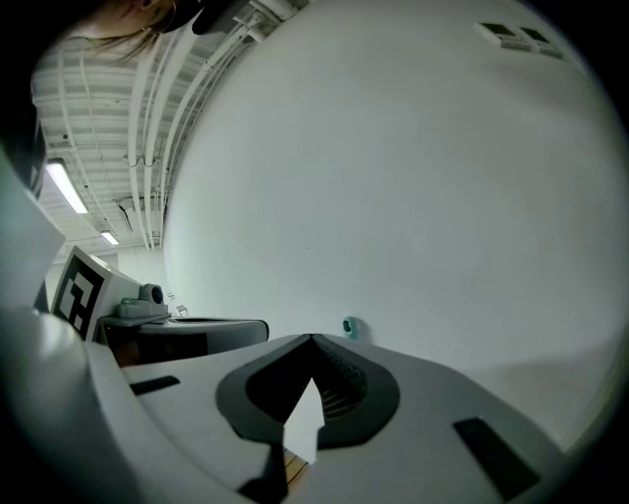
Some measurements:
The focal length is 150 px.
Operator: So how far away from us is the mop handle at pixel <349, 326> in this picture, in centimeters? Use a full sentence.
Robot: Relative to the camera, the mop handle at pixel <349, 326> sits at a depth of 24.1 cm.
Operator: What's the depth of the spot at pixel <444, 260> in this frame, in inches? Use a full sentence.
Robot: The spot at pixel <444, 260> sits 6.3 in from the camera.
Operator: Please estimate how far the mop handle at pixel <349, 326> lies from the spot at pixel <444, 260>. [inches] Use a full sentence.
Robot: The actual distance between the mop handle at pixel <349, 326> and the spot at pixel <444, 260> is close to 7.1 in.
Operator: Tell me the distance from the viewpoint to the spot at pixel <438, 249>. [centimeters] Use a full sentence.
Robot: From the lens, the spot at pixel <438, 249> is about 16.5 cm away.
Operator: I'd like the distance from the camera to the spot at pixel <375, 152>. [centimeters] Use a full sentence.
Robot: The z-distance from the camera to the spot at pixel <375, 152> is 19.8 cm.
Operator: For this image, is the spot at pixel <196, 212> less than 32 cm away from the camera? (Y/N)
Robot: N
